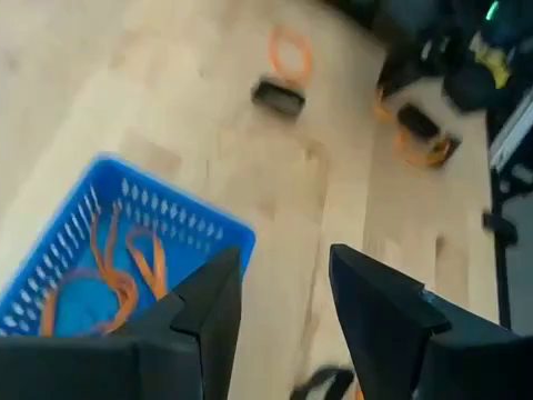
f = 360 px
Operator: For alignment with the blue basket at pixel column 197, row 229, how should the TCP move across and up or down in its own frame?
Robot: Left 50 millimetres, then down 49 millimetres
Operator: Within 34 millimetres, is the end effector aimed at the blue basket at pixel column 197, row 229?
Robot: No
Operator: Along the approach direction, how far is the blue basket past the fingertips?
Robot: ~138 millimetres
